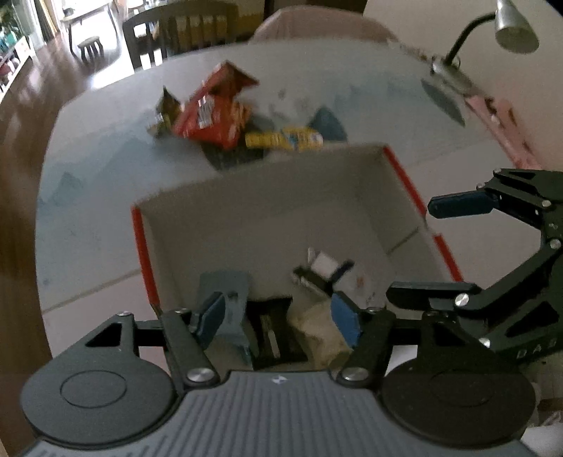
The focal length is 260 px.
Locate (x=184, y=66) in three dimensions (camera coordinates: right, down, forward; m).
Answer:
(-0.201, -0.365, 0.455)

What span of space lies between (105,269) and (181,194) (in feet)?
0.533

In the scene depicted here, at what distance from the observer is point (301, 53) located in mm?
517

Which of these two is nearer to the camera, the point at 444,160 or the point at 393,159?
the point at 393,159

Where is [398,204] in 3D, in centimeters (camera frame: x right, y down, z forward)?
(13.6, -3.7, 27.8)

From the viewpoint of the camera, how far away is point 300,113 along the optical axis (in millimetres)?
424

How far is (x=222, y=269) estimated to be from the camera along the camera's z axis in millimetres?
298

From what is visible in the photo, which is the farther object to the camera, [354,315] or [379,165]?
[379,165]

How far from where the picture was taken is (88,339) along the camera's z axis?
0.225 ft

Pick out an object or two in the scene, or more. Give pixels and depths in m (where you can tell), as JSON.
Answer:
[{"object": "desk lamp", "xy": [516, 32]}, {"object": "grey-blue packet", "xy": [225, 285], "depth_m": 0.280}, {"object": "cardboard box", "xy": [267, 218], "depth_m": 0.328}, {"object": "yellow packet", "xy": [285, 139], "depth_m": 0.380}, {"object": "red snack bag", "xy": [214, 112], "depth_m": 0.356}, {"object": "black-and-white packet", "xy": [324, 266], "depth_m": 0.294}]

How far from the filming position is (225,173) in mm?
228

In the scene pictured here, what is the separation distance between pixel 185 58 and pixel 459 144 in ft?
2.119

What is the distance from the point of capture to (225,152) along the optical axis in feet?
1.213

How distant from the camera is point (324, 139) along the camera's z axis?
405mm

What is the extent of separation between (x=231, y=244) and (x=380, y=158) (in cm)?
20.2

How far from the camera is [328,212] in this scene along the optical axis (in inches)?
13.52

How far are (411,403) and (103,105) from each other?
0.593 metres

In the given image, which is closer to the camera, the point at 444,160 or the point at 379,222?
the point at 379,222
